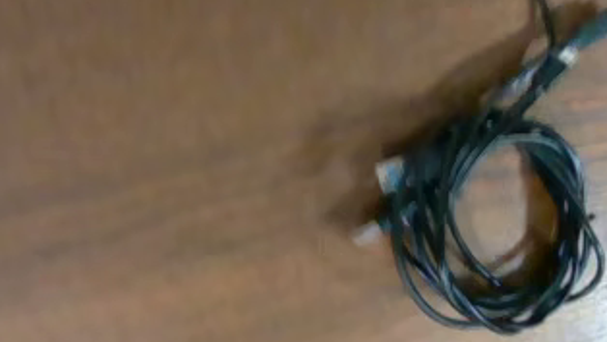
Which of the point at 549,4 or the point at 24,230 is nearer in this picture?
the point at 24,230

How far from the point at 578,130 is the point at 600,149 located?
0.016m

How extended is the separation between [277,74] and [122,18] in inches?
2.58

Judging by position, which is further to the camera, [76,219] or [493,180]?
[493,180]

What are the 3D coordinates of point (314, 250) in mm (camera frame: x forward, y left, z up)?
(292, -5, -37)

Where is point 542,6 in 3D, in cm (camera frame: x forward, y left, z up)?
(30.4, -11.8, 8.2)

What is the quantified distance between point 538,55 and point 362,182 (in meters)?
0.110

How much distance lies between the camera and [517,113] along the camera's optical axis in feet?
0.964

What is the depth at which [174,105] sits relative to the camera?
28.4 cm

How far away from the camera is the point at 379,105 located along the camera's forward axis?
29.5 cm

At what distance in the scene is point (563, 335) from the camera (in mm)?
310

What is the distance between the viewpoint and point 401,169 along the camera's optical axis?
0.963 feet

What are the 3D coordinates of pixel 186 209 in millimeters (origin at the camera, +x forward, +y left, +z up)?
(285, 50, -17)

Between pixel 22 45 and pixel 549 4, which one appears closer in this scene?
pixel 22 45

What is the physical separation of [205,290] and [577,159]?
188mm

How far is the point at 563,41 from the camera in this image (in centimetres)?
30.4

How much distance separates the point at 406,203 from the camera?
0.293 meters

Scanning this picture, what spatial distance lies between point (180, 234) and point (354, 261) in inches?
3.10

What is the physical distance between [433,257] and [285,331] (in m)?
0.078

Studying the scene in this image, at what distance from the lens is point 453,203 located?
0.294 m

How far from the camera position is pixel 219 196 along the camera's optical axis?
0.941 feet
